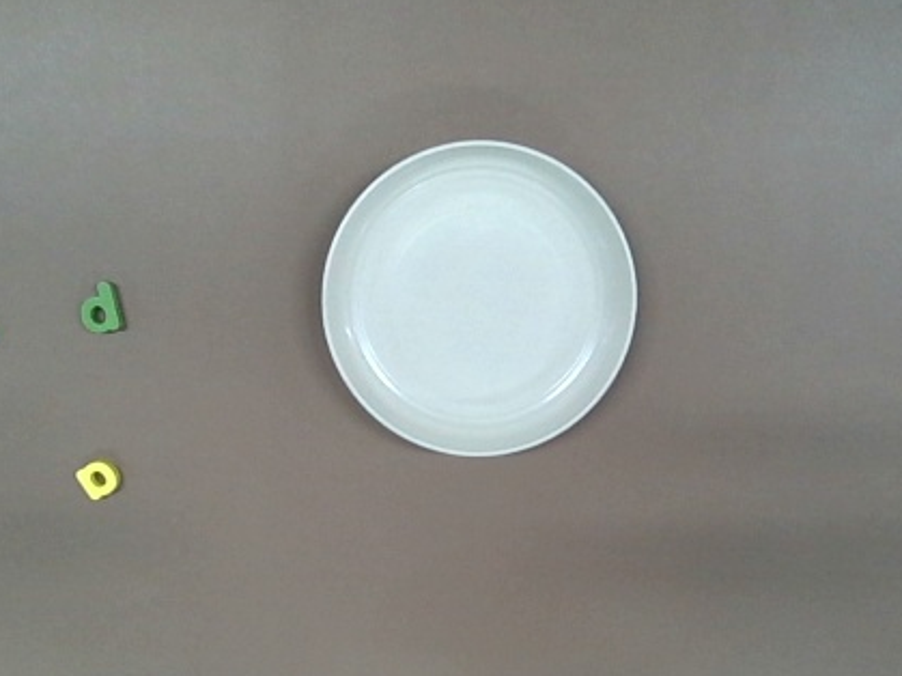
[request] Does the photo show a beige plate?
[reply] Yes.
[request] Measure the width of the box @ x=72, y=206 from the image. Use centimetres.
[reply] Not visible.
